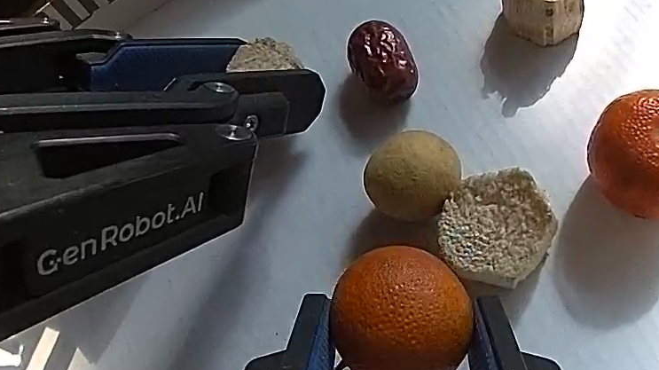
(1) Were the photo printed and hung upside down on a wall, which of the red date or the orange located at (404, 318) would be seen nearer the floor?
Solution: the red date
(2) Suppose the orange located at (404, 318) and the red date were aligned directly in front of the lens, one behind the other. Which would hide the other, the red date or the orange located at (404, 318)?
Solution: the orange
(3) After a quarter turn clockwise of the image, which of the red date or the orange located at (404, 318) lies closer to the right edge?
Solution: the red date
